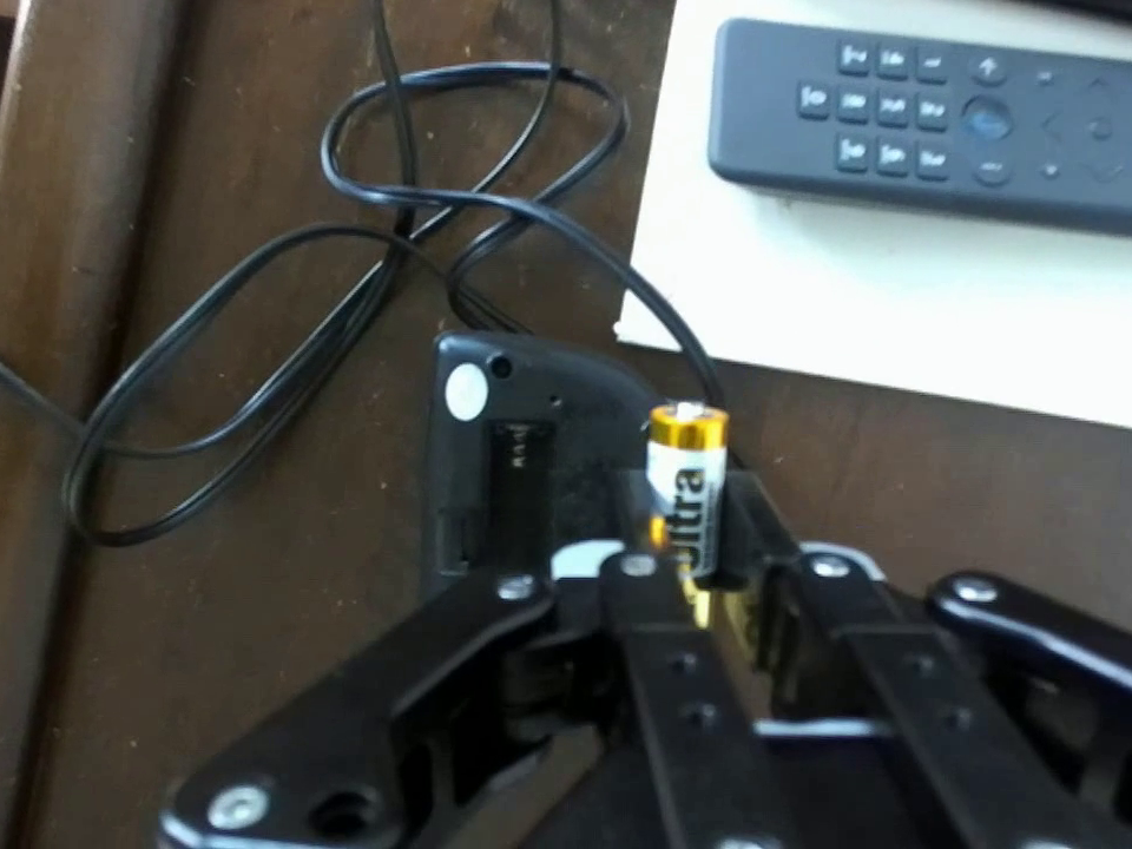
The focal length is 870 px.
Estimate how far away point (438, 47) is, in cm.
24.6
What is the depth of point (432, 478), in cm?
20.7
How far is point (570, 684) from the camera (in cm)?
12.2
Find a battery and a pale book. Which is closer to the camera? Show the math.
Battery: pixel (688, 478), depth ≈ 15.5 cm
Pale book: pixel (941, 305), depth ≈ 23.6 cm
Depths: 15.5 < 23.6
Answer: battery
